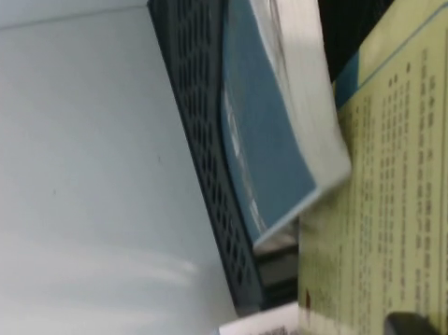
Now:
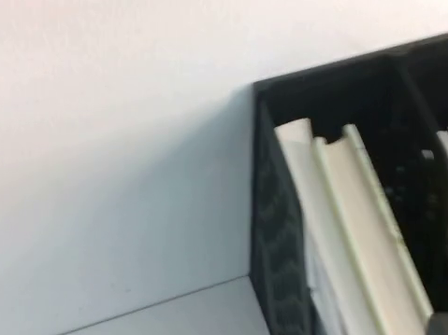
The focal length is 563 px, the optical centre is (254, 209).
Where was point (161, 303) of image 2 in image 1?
[39, 22]
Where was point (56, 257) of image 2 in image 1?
out of view
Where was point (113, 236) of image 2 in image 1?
out of view
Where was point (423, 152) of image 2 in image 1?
out of view
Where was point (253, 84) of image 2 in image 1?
out of view
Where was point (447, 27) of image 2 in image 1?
out of view
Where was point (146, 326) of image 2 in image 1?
[20, 46]
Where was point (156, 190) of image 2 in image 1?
out of view
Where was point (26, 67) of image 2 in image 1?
out of view
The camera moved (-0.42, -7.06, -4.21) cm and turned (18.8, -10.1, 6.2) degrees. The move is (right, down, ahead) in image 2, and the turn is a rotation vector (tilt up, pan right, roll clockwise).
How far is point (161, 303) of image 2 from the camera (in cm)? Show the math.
Match in image 1: (39, 22)
Lens distortion: small
Without the rotation = (39, 22) rotated by (-18.8, 10.1, -6.2) degrees = (147, 234)
Shift in y = 234 - 303 = -69 px
Pixels from centre = 234 - 209 = 25 px
Depth = (focal length · move down - pixels from centre · move ahead) / shift = (563 · (-7.06) - 25 · (-4.21)) / (-69) = (-3974.78 - (-105.25)) / (-69) = -3869.53 / (-69) = 56.1 cm
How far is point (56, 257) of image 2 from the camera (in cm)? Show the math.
Match in image 1: out of view, so can't triangulate
Estimated depth ≈ 43.1 cm
